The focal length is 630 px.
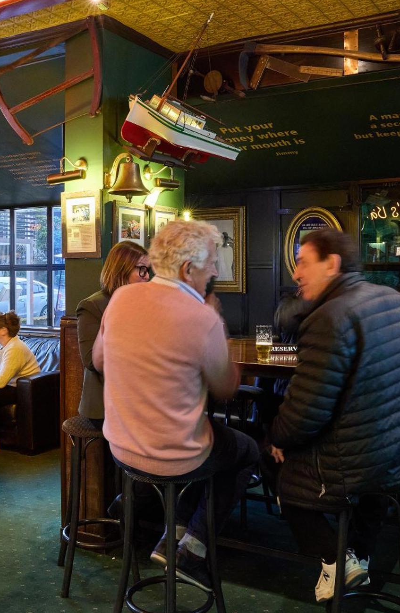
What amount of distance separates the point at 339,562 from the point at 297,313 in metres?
1.09

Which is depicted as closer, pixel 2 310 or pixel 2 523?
pixel 2 523

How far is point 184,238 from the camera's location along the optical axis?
2.29 meters

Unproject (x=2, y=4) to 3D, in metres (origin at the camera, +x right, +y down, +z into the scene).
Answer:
(-1.14, -1.74, 3.47)

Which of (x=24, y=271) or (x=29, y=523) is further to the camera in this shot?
(x=24, y=271)

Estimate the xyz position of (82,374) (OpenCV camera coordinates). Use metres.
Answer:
(-0.69, 0.39, 3.68)

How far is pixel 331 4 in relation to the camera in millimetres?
3681

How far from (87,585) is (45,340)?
3682 millimetres

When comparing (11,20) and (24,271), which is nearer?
(11,20)

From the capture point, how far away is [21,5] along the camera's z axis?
3434 millimetres

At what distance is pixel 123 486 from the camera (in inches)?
100.0

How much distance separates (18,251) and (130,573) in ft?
17.5

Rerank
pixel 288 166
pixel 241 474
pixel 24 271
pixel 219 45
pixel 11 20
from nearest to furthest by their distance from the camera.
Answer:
pixel 241 474, pixel 11 20, pixel 219 45, pixel 288 166, pixel 24 271

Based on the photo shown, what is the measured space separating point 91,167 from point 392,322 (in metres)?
2.19

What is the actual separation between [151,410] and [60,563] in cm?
160

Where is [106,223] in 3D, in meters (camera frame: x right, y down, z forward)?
(-0.56, -0.50, 3.70)

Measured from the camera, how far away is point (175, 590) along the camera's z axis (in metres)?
2.38

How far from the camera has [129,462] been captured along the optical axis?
2.32 meters

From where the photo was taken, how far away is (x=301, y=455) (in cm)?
235

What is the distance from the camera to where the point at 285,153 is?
617cm

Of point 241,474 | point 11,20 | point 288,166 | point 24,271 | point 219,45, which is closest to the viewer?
point 241,474

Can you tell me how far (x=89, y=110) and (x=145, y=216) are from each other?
759 millimetres

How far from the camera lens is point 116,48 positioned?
382cm
